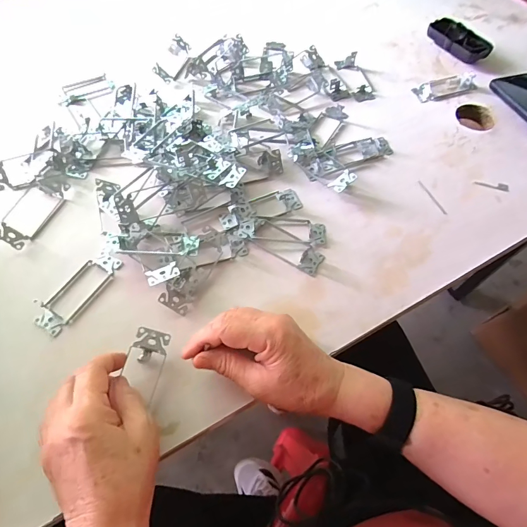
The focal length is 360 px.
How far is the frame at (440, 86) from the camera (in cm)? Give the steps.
Edges: (415, 95), (475, 81)
Real span ≈ 10.0 cm
Span in the image = √((475 − 415)² + (95 − 81)²) = 62 px
Depth = focal length × real span ÷ span in the image = 360 × 10.0 ÷ 62 = 58.1 cm
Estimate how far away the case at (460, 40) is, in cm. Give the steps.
Edges: (431, 22), (484, 58)
Real span ≈ 11.3 cm
Span in the image = √((484 − 431)² + (58 − 22)²) = 64 px
Depth = focal length × real span ÷ span in the image = 360 × 11.3 ÷ 64 = 63.6 cm
